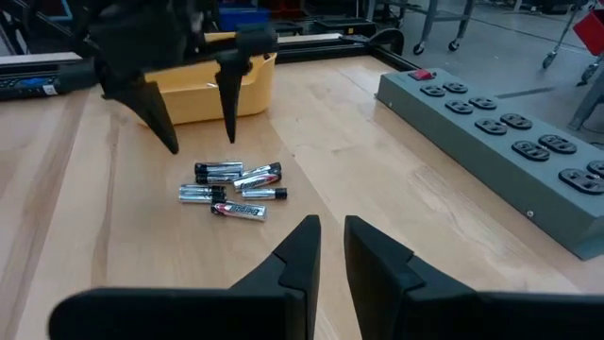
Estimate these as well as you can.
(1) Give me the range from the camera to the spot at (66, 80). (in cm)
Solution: 24.3 centimeters
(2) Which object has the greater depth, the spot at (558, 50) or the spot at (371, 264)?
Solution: the spot at (558, 50)
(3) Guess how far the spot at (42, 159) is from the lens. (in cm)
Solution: 32.8 centimeters
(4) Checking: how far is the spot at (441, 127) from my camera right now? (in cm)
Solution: 36.8 centimeters
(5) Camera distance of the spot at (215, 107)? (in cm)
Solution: 39.0 centimeters
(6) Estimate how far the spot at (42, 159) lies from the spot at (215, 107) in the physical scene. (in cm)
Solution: 19.3 centimeters
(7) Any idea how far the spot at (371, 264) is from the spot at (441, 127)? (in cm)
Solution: 33.7 centimeters
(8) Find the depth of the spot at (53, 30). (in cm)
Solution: 43.1 centimeters
